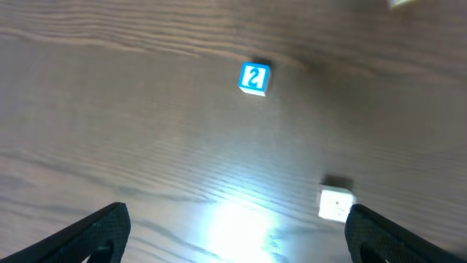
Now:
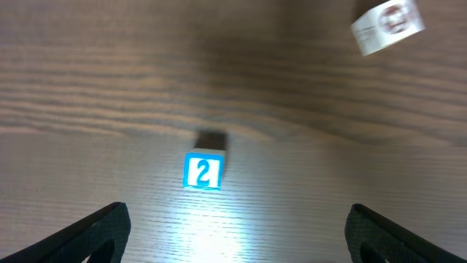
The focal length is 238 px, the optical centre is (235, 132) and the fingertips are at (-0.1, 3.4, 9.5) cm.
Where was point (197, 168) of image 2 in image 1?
[250, 73]
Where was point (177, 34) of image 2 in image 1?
out of view
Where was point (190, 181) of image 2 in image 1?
[243, 82]
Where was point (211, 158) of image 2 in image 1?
[260, 67]
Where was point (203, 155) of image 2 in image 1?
[255, 64]
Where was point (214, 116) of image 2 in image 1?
[266, 47]
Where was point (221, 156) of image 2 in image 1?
[267, 67]
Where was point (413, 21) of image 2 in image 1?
out of view
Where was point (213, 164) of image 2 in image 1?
[261, 71]
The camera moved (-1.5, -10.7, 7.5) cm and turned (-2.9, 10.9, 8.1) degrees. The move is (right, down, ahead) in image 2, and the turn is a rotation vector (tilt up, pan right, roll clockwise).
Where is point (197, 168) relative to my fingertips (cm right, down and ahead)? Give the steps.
In image 1: (250, 73)
Lens distortion: small
Corrected for the turn = (250, 73) rotated by (2.9, -10.9, -8.1) degrees = (195, 61)
Parallax in y = 61 - 168 = -107 px
Pixels from centre = 61 - 132 = -71 px
Depth = (focal length × move down - pixels from centre × move ahead) / parallax = (238 × (-10.7) - (-71) × 7.5) / (-107) = (-2546.6 - (-532.5)) / (-107) = -2014.1 / (-107) = 18.8 cm
Right of the camera = (x - centre x) × depth / focal length = (197 - 235) × 18.8 / 238 = -3.0 cm
Down from the camera = (y - centre y) × depth / focal length = (168 - 132) × 18.8 / 238 = 2.8 cm
Offset = (right, down, depth) - fingertips = (-3.0, 2.8, 18.8) - (-0.1, 3.4, 9.5) = (-2.9, -0.6, 9.3) cm
Between the fingers? no
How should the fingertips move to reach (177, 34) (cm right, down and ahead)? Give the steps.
In image 1: out of view, so can't triangulate
Depth by eye ≈ 21.5 cm
Right of the camera = (x - centre x) × depth / focal length = (177 - 235) × 21.5 / 238 = -5.2 cm
Down from the camera = (y - centre y) × depth / focal length = (34 - 132) × 21.5 / 238 = -8.9 cm
Offset = (right, down, depth) - fingertips = (-5.2, -8.9, 21.5) - (-0.1, 3.4, 9.5) = (-5.1, -12.3, 12.0) cm
Between the fingers? no
